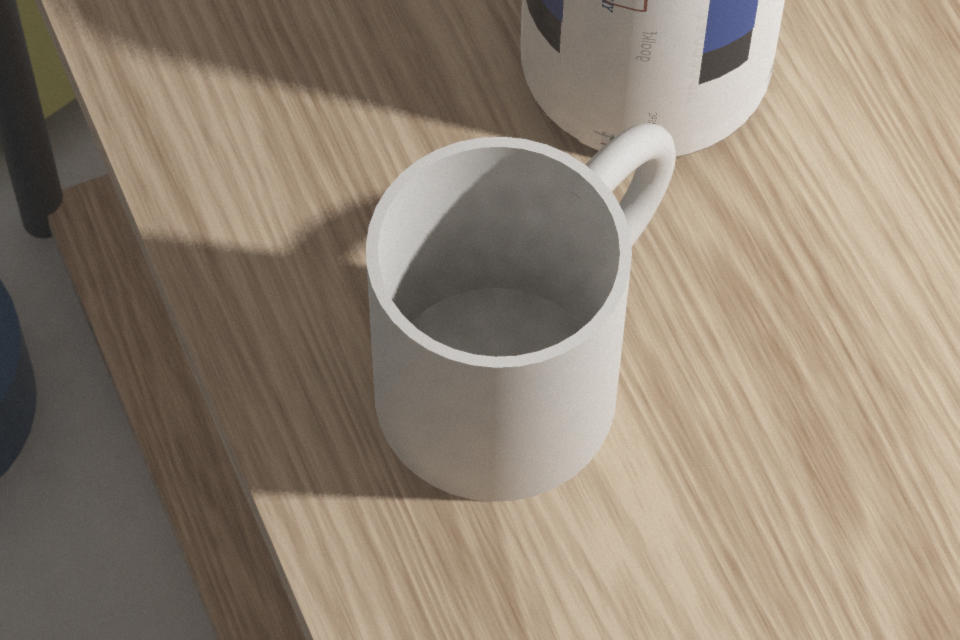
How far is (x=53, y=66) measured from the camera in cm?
120.2

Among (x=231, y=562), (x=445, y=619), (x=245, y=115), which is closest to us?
(x=445, y=619)

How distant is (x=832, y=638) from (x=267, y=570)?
0.390 m

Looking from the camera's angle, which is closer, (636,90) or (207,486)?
(636,90)

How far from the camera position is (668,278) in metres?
0.790

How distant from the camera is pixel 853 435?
0.767 m

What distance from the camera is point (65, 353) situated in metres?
1.151

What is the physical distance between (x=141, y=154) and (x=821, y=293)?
0.199 meters

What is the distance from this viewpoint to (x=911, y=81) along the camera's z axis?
822 millimetres

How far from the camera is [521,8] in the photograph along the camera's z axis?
2.735 feet

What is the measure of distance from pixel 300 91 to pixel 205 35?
35mm

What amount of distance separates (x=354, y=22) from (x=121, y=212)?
353mm

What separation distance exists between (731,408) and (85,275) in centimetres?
44.5

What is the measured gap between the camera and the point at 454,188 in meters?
0.732

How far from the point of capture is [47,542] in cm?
111.0

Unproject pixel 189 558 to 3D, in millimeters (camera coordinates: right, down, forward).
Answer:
(-113, 93, 1088)

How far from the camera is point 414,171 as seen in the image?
714 millimetres

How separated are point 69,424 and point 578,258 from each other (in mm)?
435

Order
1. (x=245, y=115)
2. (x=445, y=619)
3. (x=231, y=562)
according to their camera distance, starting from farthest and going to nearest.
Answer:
(x=231, y=562) > (x=245, y=115) > (x=445, y=619)

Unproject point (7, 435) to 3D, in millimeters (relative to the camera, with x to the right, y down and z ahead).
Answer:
(-187, 46, 1108)

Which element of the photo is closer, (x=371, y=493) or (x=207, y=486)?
(x=371, y=493)

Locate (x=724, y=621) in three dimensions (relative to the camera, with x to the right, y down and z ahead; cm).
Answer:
(6.5, 8.0, 74.1)
